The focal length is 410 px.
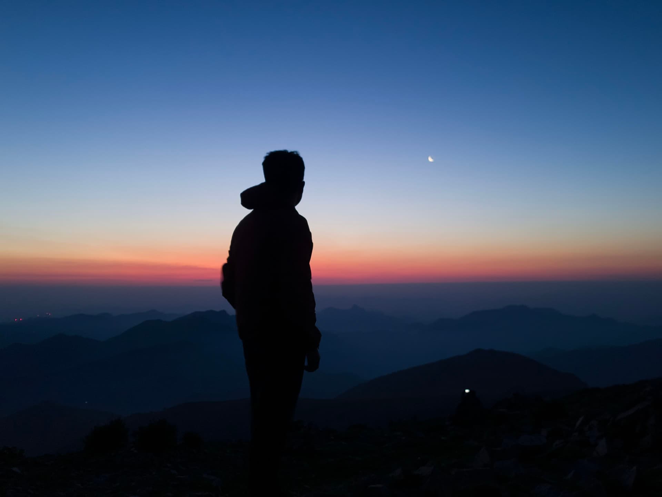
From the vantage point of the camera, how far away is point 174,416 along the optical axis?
27.2m

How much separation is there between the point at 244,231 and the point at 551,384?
44.3 meters

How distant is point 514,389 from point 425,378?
1786 cm

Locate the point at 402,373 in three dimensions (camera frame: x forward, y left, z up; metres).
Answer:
(51.44, -8.92, -15.66)

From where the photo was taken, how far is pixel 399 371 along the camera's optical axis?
2089 inches

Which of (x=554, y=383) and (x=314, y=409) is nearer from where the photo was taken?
(x=314, y=409)

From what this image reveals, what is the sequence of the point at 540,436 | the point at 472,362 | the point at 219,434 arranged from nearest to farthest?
the point at 540,436 < the point at 219,434 < the point at 472,362

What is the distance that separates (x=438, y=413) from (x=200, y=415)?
15353 millimetres

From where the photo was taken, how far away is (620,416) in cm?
629

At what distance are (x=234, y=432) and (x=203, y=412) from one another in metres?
6.71

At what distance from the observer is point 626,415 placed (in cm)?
619

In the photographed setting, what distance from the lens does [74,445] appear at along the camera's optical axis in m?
32.7

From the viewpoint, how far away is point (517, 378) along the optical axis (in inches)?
1622

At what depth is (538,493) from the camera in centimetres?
373

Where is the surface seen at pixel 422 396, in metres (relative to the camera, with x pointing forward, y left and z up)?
(31.94, -7.09, -11.49)

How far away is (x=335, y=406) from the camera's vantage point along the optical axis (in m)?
28.4

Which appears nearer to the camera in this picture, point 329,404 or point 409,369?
point 329,404

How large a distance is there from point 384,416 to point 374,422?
5.71 feet

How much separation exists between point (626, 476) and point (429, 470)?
72.9 inches

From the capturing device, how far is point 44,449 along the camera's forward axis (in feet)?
153

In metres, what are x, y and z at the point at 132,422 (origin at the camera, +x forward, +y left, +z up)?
(27.86, 13.49, -11.78)

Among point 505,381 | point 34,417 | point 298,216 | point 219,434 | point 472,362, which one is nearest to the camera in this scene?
point 298,216

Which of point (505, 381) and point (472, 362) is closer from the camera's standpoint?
point (505, 381)
